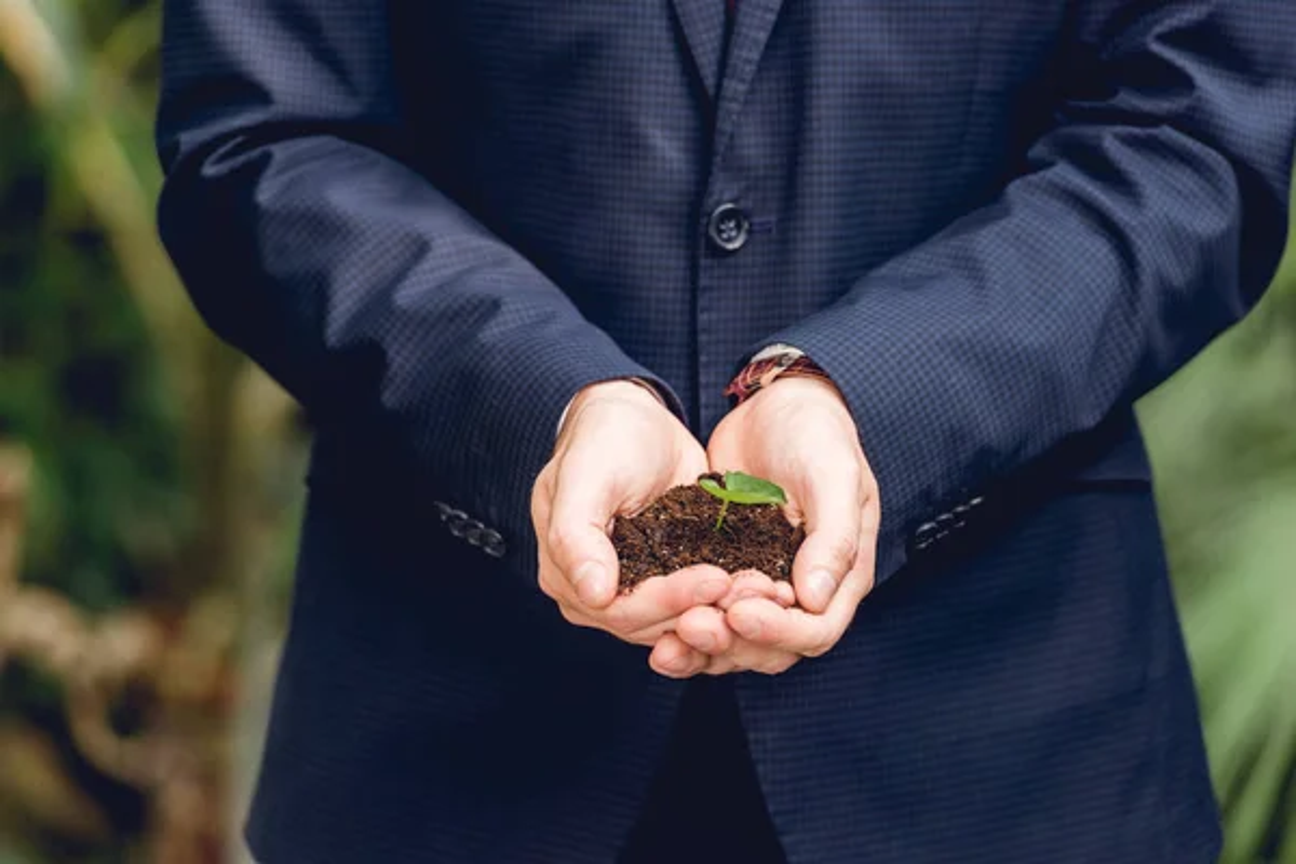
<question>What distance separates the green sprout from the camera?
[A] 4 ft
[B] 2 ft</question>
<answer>A</answer>
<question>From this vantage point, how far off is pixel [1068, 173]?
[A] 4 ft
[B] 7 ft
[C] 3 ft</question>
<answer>A</answer>
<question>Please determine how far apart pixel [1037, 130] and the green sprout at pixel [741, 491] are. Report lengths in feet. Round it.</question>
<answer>1 ft</answer>
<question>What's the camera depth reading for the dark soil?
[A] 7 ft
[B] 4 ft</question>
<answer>B</answer>
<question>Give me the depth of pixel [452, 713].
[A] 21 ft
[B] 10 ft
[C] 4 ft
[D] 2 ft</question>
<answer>C</answer>
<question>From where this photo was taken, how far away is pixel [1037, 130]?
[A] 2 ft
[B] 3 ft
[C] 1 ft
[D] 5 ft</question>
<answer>D</answer>
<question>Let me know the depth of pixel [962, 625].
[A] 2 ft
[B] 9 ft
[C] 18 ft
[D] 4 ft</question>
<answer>D</answer>
